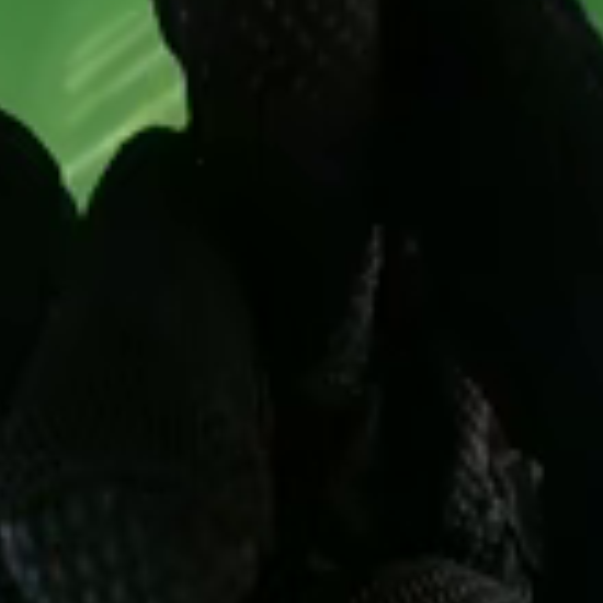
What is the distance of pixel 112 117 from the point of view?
1.284m

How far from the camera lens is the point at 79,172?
4.254 feet

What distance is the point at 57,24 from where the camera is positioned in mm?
1213

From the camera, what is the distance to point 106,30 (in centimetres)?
123.8

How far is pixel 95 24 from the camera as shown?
1231 millimetres
